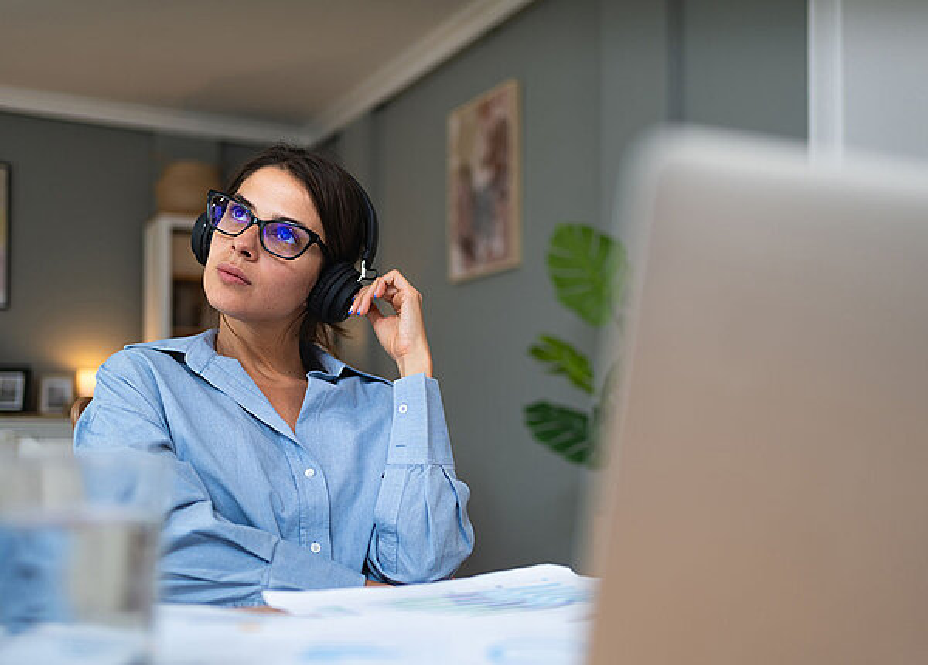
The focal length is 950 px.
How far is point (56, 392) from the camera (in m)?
5.184
